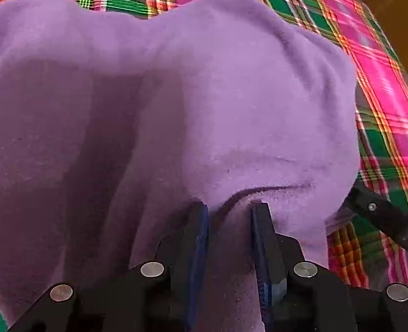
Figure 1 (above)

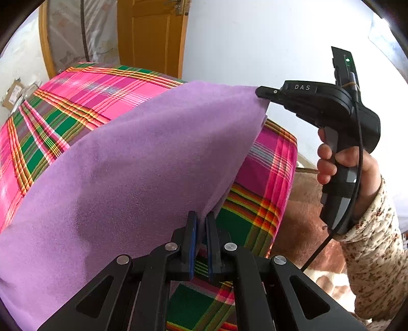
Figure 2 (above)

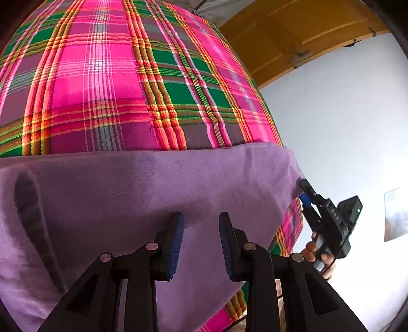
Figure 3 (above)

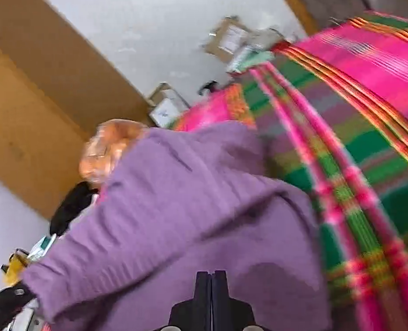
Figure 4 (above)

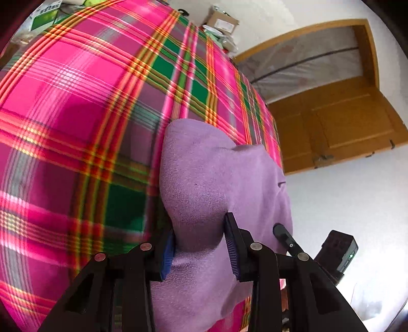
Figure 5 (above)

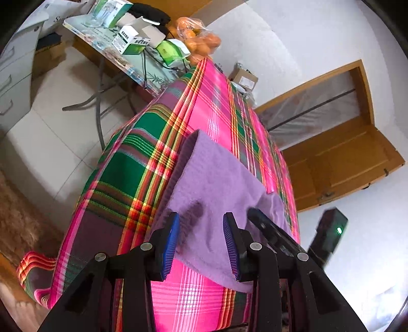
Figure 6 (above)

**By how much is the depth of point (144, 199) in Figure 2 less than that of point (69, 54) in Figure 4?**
105.9 centimeters.

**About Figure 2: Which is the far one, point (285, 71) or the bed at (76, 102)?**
Point (285, 71).

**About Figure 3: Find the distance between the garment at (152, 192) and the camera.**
~11.2 centimeters.

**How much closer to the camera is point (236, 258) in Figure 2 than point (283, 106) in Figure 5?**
148.8 centimeters.

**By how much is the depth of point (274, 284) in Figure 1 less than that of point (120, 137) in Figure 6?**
9.8 centimeters.

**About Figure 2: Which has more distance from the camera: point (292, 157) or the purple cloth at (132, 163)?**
Point (292, 157).

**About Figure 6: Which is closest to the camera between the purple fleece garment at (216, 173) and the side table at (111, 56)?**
The purple fleece garment.

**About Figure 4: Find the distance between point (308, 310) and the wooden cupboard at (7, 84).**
~129.4 centimeters.

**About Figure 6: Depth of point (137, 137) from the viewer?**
~15.3 centimeters.

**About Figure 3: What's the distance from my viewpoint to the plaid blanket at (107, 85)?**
~11.4 centimeters.

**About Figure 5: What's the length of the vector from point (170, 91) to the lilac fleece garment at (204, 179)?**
~14.3 centimeters.

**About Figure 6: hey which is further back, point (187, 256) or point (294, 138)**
Point (294, 138).

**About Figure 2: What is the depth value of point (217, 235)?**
~8.8 centimeters.

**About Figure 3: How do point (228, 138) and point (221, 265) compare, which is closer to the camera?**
Point (221, 265).

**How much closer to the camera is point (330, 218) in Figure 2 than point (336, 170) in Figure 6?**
104.0 centimeters.

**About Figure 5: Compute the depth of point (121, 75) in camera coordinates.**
~13.8 centimeters.

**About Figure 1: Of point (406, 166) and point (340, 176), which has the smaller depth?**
Point (340, 176).

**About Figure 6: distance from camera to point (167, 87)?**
~24.5 centimeters.

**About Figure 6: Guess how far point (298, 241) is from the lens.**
~54.6 centimeters.

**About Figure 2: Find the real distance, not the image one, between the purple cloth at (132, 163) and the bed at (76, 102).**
~21.6 centimeters.

